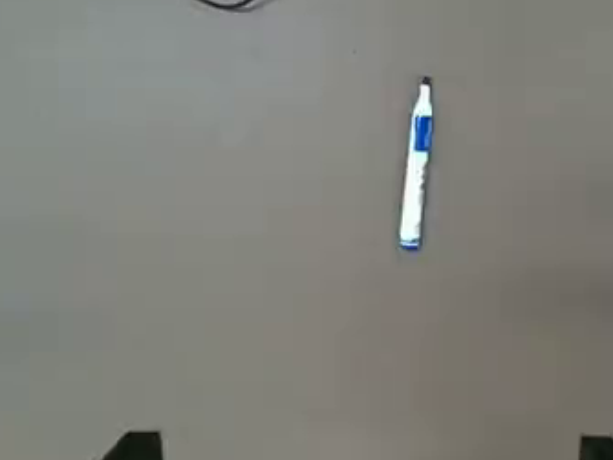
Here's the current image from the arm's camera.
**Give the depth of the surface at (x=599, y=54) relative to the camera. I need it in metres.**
It's about 0.523 metres away.

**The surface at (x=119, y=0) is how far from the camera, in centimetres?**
58.9 centimetres.

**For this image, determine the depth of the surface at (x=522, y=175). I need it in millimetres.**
Estimated at 549 millimetres.

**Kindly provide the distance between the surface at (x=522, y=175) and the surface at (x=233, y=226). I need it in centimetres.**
Roughly 23.9 centimetres.

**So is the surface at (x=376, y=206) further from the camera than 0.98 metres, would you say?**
no

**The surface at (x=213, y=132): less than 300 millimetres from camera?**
no

